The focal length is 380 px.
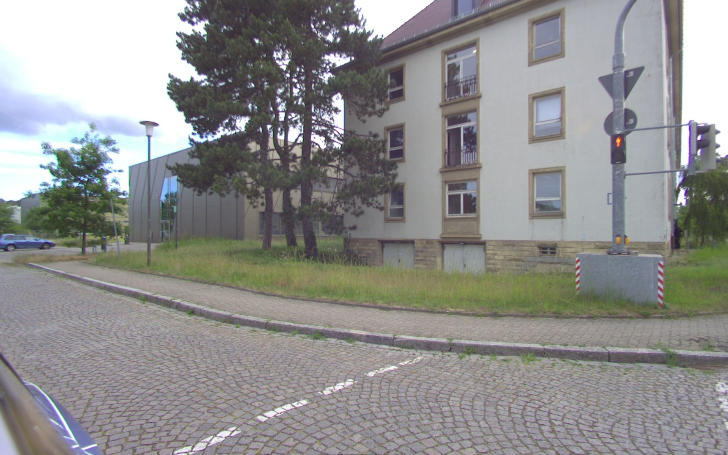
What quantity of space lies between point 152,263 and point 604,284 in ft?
47.5

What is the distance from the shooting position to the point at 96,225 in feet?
71.3

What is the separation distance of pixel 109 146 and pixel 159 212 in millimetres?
23993

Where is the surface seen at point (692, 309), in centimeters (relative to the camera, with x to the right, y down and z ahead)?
(596, 144, 674)

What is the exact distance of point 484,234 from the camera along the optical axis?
19.0 meters

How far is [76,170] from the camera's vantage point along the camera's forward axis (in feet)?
72.8

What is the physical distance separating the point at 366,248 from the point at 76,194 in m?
16.9

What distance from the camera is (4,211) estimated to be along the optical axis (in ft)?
141

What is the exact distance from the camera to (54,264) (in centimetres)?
1891

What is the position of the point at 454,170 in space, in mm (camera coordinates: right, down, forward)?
(5067, -2867, 19932)

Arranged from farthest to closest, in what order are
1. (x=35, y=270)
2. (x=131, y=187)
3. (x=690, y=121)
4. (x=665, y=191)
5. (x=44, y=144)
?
(x=131, y=187) → (x=44, y=144) → (x=35, y=270) → (x=665, y=191) → (x=690, y=121)

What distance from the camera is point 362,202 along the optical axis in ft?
63.8

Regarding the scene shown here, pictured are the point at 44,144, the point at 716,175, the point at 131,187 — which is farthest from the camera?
the point at 131,187

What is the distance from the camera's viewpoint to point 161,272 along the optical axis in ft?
43.1

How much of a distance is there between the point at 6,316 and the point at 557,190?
21106 millimetres

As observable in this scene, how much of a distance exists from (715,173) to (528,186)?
20433 mm

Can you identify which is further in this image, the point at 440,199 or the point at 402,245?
the point at 402,245

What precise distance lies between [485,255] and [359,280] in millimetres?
12401

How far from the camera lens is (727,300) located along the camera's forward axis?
23.7 feet

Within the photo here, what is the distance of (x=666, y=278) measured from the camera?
6850 mm

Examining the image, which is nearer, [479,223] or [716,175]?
[479,223]

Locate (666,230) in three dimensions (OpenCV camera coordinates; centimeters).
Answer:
(1171, 16, 1441)

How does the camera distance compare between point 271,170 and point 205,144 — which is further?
point 205,144
